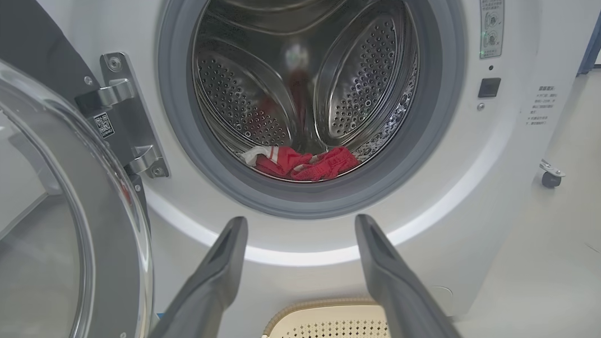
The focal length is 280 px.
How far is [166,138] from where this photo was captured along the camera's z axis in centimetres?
29.9

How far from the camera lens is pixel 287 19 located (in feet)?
1.74

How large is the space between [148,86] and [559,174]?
1.17m

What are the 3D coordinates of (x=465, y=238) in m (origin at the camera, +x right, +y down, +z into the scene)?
(0.233, 0.099, 0.388)

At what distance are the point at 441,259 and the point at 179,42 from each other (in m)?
0.43

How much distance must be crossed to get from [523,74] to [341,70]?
0.34m

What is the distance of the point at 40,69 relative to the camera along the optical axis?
177mm

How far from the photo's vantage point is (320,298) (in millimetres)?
427

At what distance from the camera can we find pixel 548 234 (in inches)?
28.01

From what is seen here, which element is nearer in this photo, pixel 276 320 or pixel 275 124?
pixel 276 320

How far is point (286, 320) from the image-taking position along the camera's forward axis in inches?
16.06

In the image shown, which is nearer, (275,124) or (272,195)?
(272,195)

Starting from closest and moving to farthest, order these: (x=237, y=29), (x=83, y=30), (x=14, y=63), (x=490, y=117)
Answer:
(x=14, y=63) → (x=83, y=30) → (x=490, y=117) → (x=237, y=29)

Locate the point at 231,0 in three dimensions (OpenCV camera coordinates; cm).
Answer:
(-13.2, -32.2, 52.6)

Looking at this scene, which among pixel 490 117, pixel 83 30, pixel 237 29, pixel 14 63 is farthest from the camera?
pixel 237 29

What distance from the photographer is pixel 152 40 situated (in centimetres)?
25.2

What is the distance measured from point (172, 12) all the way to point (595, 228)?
42.57 inches

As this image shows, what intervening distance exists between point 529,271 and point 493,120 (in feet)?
1.67

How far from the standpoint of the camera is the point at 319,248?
1.298ft

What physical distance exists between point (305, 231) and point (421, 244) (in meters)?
0.16

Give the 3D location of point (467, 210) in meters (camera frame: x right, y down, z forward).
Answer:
(0.218, 0.055, 0.360)

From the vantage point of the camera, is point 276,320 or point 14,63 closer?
point 14,63

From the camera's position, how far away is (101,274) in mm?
204
